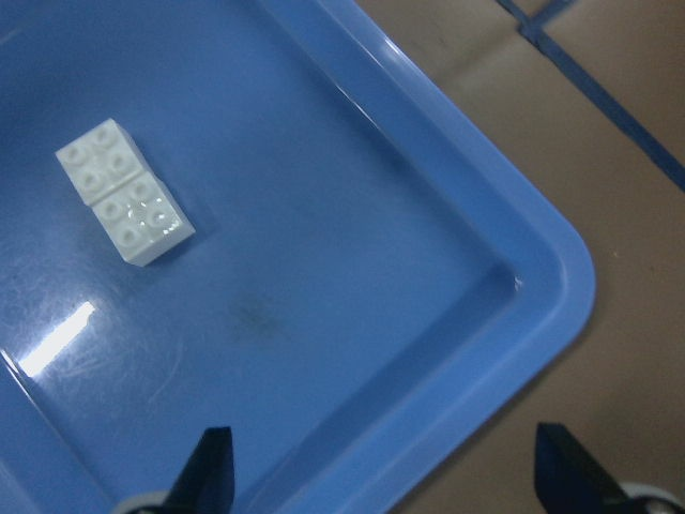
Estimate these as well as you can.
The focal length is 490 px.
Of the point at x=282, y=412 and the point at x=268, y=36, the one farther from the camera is the point at x=268, y=36.
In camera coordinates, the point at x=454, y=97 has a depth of 26 cm.
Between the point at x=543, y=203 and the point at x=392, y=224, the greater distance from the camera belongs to the point at x=392, y=224.
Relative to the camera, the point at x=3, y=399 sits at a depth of 23 cm.
